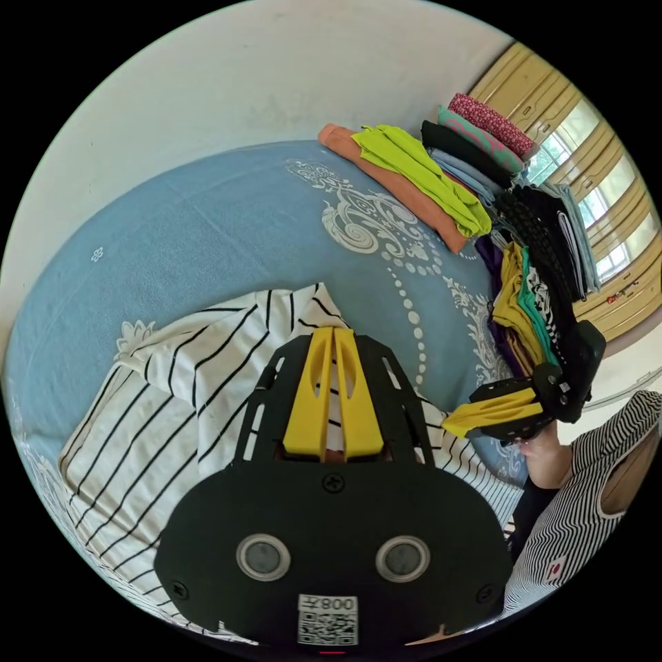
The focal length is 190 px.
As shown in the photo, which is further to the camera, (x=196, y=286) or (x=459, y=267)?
(x=459, y=267)

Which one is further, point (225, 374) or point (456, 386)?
point (456, 386)

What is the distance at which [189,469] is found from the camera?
0.12m

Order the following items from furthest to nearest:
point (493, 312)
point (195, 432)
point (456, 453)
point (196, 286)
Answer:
point (493, 312) > point (456, 453) > point (196, 286) > point (195, 432)

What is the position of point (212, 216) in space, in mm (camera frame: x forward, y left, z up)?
(200, 164, 163)

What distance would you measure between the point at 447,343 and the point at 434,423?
12.6 cm

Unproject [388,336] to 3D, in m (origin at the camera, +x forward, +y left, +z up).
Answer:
(0.231, -0.066, 0.003)

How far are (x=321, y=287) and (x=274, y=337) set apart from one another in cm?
7.7

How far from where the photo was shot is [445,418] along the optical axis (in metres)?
0.21

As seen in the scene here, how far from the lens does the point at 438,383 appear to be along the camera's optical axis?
235 mm

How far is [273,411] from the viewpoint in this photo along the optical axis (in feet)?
0.24

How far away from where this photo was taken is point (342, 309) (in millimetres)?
221

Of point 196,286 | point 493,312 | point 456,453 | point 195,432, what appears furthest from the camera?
point 493,312

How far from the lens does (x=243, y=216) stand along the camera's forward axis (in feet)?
0.71

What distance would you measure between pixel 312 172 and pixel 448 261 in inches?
13.30

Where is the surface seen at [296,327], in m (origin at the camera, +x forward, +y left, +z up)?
(0.181, 0.036, 0.010)

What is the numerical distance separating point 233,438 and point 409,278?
1.009 ft

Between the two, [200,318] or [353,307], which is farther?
[353,307]

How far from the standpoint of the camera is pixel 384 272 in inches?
10.54

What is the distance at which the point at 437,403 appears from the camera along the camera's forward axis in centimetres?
22.5

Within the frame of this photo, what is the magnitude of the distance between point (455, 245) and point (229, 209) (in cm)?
42.4

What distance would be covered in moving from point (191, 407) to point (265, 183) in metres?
0.34

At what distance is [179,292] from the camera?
0.16 m
